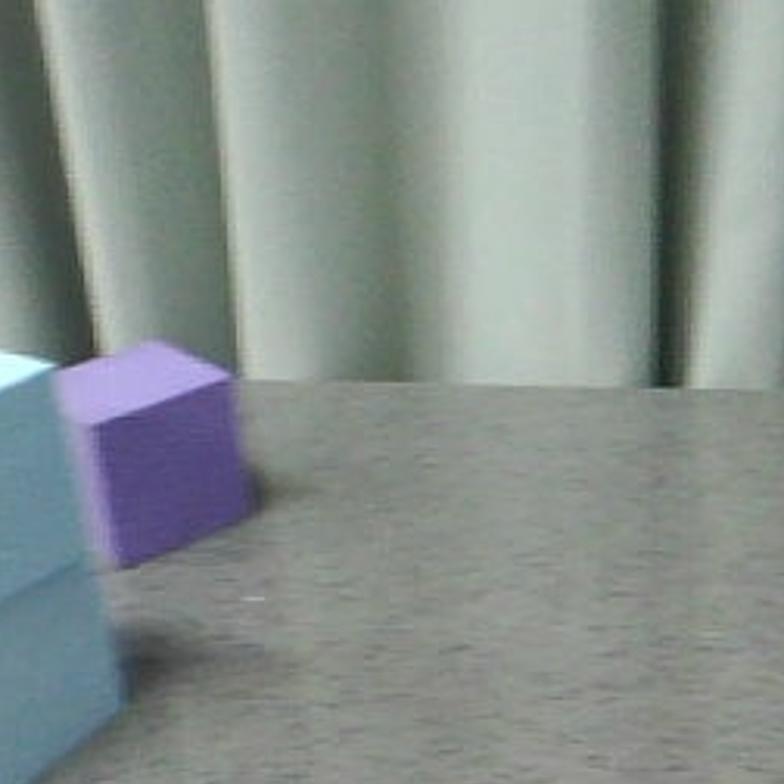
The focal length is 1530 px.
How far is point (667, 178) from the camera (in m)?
0.647
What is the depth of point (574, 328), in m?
0.668
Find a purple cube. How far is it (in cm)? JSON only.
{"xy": [154, 421], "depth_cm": 55.8}
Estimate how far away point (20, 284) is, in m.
0.764
